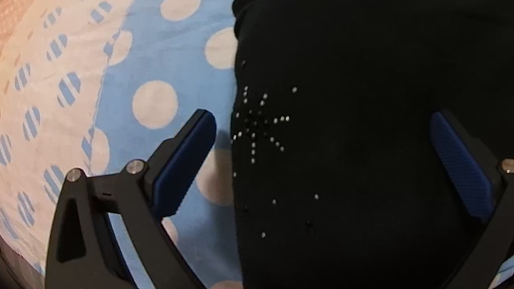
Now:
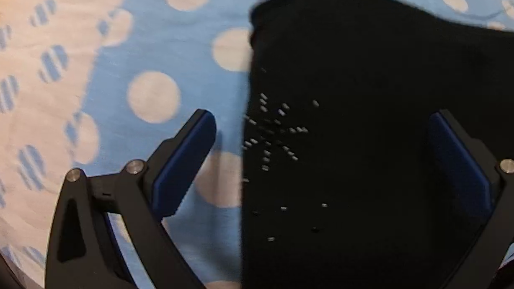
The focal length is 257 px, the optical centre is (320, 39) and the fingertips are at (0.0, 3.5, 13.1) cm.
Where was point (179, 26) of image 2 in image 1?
[174, 35]
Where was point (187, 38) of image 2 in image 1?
[182, 45]
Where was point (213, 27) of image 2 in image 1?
[205, 30]
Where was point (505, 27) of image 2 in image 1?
out of view
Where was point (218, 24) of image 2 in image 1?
[210, 26]
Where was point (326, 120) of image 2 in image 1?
[312, 104]
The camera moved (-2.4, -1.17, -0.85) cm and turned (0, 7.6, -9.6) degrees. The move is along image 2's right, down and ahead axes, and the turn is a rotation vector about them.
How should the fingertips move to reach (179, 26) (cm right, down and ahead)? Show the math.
Match in image 1: (174, 35)
Lens distortion: too large to triangulate
Depth by eye ≈ 14.1 cm
Right of the camera ≈ -8.6 cm
Down from the camera ≈ -0.8 cm
From the fingertips = (right, down, depth) - fingertips = (-8.6, -0.8, 14.1) - (0.0, 3.5, 13.1) = (-8.6, -4.3, 1.0) cm
Between the fingers? no
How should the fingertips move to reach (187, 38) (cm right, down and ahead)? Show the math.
Match in image 1: (182, 45)
Lens distortion: too large to triangulate
Depth by eye ≈ 13.9 cm
Right of the camera ≈ -7.9 cm
Down from the camera ≈ -0.1 cm
From the fingertips = (right, down, depth) - fingertips = (-7.9, -0.1, 13.9) - (0.0, 3.5, 13.1) = (-7.9, -3.6, 0.8) cm
Between the fingers? no
